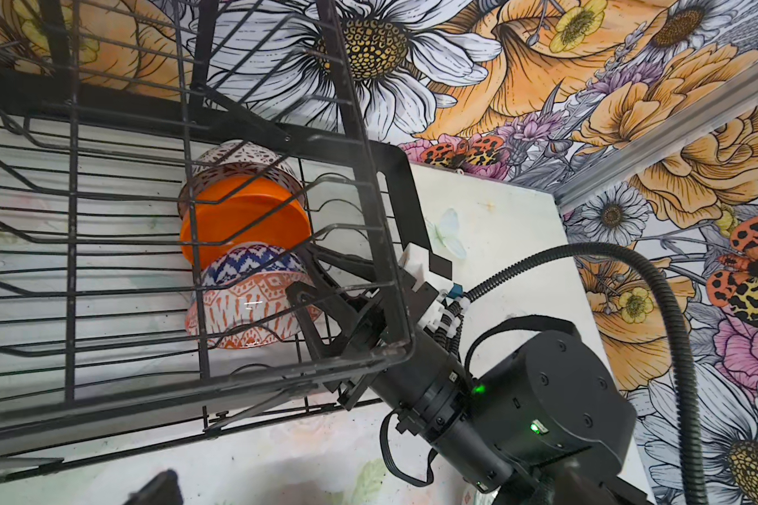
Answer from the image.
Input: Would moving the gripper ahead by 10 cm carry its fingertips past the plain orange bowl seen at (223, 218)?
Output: nope
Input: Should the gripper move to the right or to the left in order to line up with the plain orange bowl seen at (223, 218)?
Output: left
